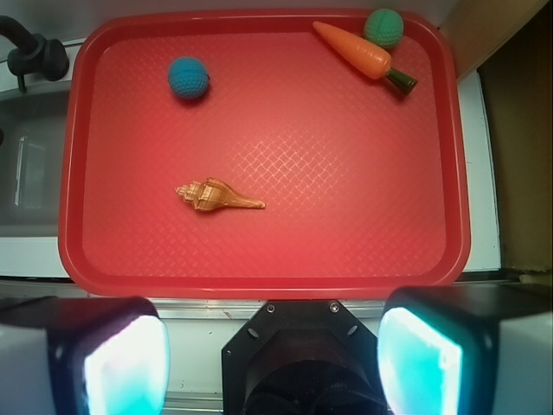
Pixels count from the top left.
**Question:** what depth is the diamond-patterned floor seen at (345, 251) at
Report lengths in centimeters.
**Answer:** Maybe 28.3 cm.

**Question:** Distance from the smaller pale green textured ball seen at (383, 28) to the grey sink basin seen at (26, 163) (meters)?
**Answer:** Around 0.418 m, point to point.

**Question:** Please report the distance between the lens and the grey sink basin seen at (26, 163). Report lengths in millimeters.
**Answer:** It's 309 mm away.

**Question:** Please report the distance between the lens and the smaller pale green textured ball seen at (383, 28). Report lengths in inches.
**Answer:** Looks like 11.0 in.

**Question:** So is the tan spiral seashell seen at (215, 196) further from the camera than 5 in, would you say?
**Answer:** yes

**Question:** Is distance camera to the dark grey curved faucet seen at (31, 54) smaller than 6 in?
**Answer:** no

